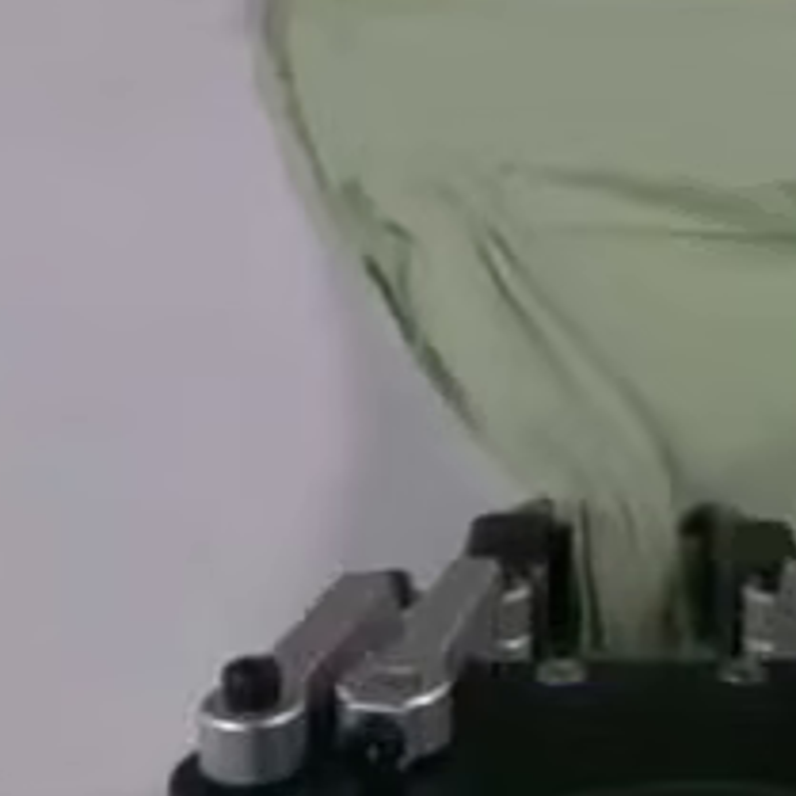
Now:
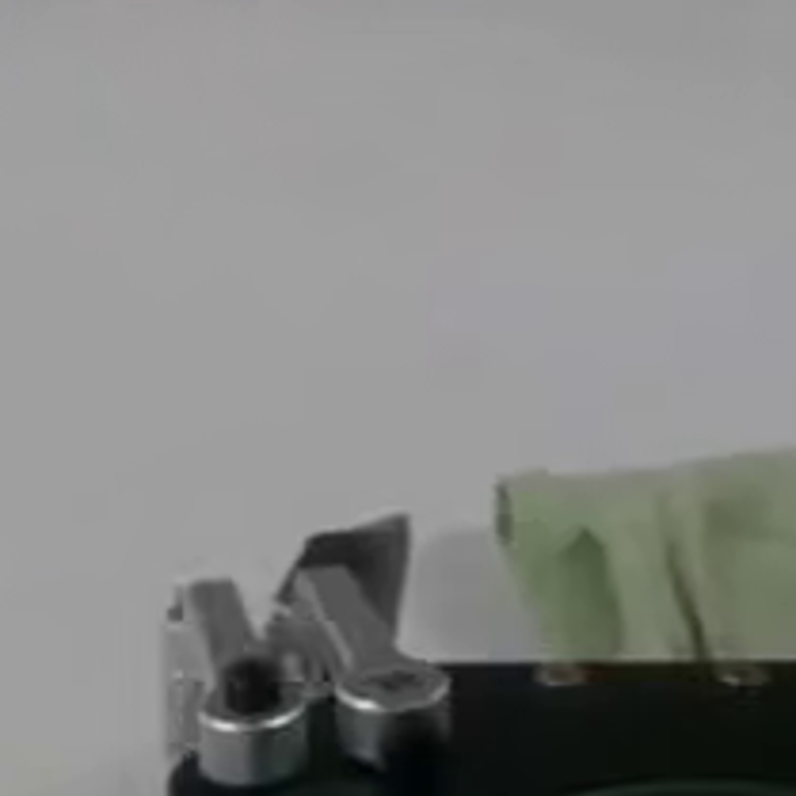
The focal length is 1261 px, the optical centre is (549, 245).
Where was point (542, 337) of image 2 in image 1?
[372, 346]
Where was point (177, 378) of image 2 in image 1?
out of view
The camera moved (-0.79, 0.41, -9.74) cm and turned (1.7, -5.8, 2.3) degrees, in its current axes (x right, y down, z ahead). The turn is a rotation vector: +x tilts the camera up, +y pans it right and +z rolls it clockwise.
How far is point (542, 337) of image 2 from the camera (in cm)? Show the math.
Same point in image 1: (372, 346)
Lens distortion: small
Corrected for the turn = (372, 346) rotated by (-1.7, 5.8, -2.3) degrees = (505, 387)
Shift in y = 387 - 337 = 50 px
Pixels from centre = 387 - 245 = 142 px
Depth = (focal length · move down - pixels from centre · move ahead) / shift = (1261 · 0.41 - 142 · (-9.74)) / 50 = (517.01 - (-1383.08)) / 50 = 1900.09 / 50 = 38.0 cm
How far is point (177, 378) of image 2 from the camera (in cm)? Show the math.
Same point in image 1: out of view, so can't triangulate
Depth ≈ 35.5 cm
